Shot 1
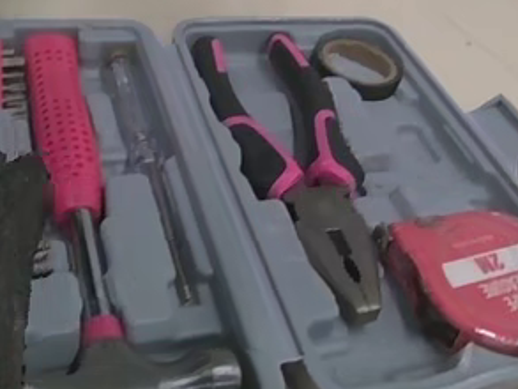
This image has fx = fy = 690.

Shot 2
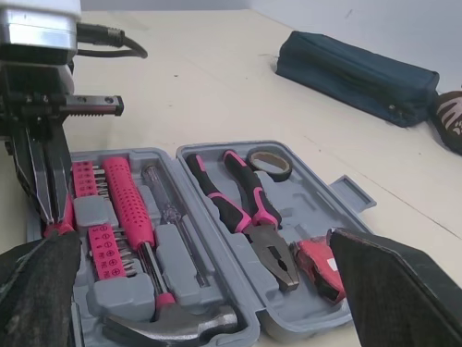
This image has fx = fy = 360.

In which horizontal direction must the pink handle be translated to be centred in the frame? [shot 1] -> Right.
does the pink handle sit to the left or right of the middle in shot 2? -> Left.
